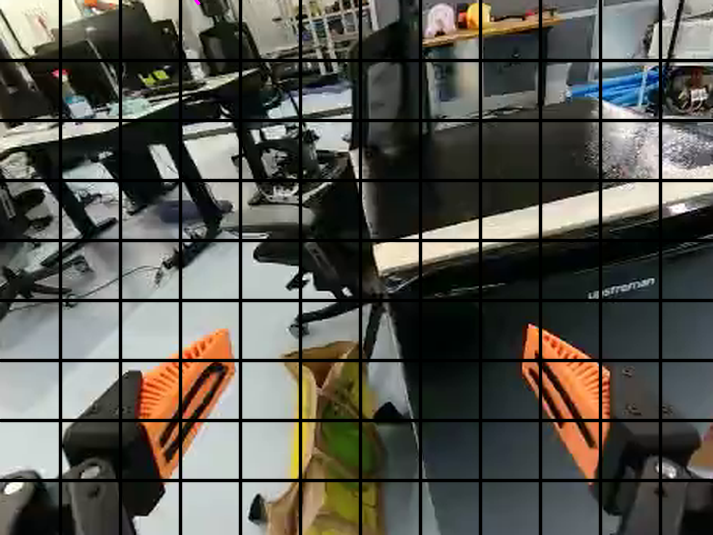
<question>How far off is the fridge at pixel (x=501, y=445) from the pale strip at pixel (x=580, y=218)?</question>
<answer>32.2 cm</answer>
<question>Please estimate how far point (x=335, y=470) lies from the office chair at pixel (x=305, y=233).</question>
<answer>52.0 cm</answer>
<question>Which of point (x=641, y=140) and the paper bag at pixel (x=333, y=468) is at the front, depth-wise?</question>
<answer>point (x=641, y=140)</answer>
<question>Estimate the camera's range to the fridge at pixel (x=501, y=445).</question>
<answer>49.7 cm</answer>
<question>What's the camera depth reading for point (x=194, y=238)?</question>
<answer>213.0 cm</answer>
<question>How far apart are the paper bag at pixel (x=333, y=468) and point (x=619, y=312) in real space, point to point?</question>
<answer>65.6 cm</answer>
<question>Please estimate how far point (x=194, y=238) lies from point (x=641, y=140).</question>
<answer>210.1 cm</answer>
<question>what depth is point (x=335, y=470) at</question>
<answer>80.7 cm</answer>
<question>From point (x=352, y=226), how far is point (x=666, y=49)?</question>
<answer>239.7 cm</answer>
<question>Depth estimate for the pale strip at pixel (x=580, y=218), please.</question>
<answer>35.7 cm</answer>
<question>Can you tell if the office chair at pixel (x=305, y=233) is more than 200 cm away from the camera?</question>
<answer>no</answer>
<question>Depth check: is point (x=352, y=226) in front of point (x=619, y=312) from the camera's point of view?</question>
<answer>no</answer>
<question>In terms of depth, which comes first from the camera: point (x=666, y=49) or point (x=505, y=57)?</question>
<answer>point (x=666, y=49)</answer>
